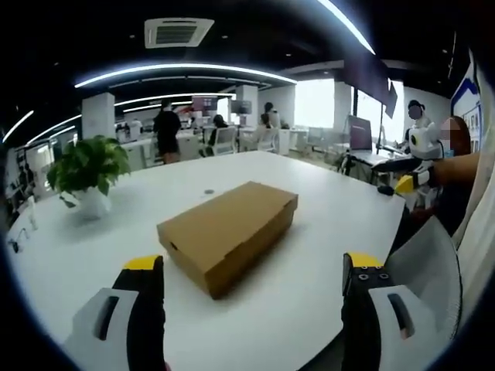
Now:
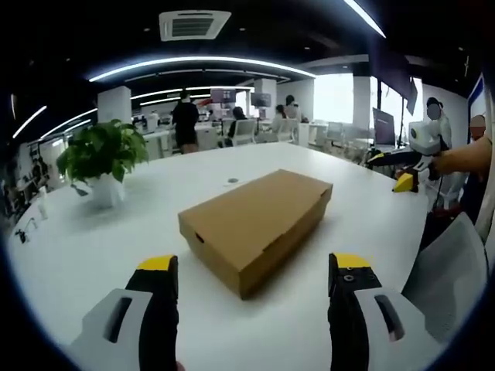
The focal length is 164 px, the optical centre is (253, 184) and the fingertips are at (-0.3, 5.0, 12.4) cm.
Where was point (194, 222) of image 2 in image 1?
[170, 232]
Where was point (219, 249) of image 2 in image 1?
[189, 255]
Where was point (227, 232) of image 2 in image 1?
[196, 241]
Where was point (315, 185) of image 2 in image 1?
[280, 196]
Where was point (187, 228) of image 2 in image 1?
[164, 238]
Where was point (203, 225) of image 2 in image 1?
[177, 235]
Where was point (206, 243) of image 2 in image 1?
[179, 250]
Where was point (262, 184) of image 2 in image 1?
[233, 196]
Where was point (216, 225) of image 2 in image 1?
[189, 235]
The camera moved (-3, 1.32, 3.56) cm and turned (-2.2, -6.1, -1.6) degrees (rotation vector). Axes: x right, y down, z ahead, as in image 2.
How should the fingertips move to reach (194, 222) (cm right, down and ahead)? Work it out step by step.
Match in image 1: (170, 232)
Lens distortion: too large to triangulate
Depth by eye ~ 23.2 cm
Right of the camera ~ -8.9 cm
Down from the camera ~ 5.7 cm
Offset = (right, down, depth) - fingertips = (-8.9, 5.7, 23.2) - (-0.3, 5.0, 12.4) = (-8.6, 0.7, 10.8) cm
Between the fingers? no
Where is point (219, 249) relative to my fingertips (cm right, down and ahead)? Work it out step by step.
Match in image 1: (189, 255)
Lens distortion: too large to triangulate
Depth by eye ~ 18.6 cm
Right of the camera ~ -4.2 cm
Down from the camera ~ 7.9 cm
Offset = (right, down, depth) - fingertips = (-4.2, 7.9, 18.6) - (-0.3, 5.0, 12.4) = (-3.9, 2.9, 6.2) cm
Between the fingers? no
